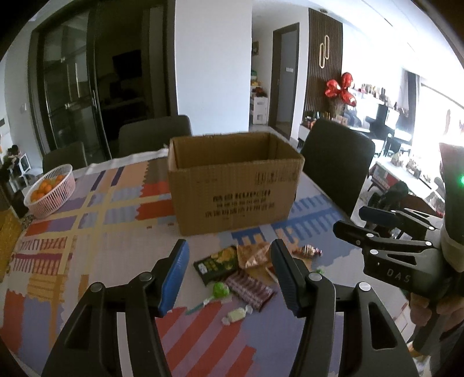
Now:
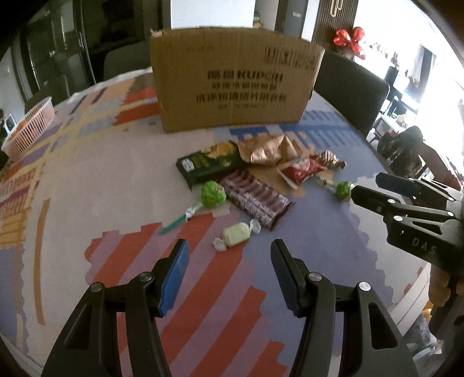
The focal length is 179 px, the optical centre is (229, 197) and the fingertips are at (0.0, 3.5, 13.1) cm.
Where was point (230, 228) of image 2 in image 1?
[232, 311]
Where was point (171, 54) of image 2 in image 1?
[185, 184]
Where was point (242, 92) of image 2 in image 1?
[240, 207]
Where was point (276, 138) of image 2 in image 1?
[264, 247]
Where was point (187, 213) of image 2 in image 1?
[204, 302]
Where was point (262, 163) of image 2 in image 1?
[254, 267]
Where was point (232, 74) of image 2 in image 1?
[231, 197]
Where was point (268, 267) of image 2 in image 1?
[257, 334]
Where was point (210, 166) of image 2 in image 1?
[218, 269]
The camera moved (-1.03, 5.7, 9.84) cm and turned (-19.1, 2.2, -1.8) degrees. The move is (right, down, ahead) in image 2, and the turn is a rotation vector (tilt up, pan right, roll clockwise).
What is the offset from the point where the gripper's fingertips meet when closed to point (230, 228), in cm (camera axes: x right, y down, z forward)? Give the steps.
Match in image 1: (232, 311)
Lens distortion: too large to triangulate
Estimated depth ≈ 16.5 cm
Right of the camera = (x - centre x) × depth / focal length = (230 - 229) × 16.5 / 179 = 0.1 cm
Down from the camera = (y - centre y) × depth / focal length = (228 - 197) × 16.5 / 179 = 2.9 cm
From the fingertips = (right, down, depth) - fingertips = (0.1, 2.9, 16.5) - (0.0, 3.5, 13.1) = (0.1, -0.6, 3.4) cm
Would closing now pinch that exact spot? no
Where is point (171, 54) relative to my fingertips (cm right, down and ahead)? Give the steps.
Match in image 1: (185, 184)
Lens distortion: too large to triangulate
Estimated depth ≈ 14.8 cm
Right of the camera ≈ -6.7 cm
Down from the camera ≈ -16.4 cm
From the fingertips = (right, down, depth) - fingertips = (-6.7, -16.4, 14.8) - (0.0, 3.5, 13.1) = (-6.7, -19.9, 1.7) cm
Would closing now pinch that exact spot? no
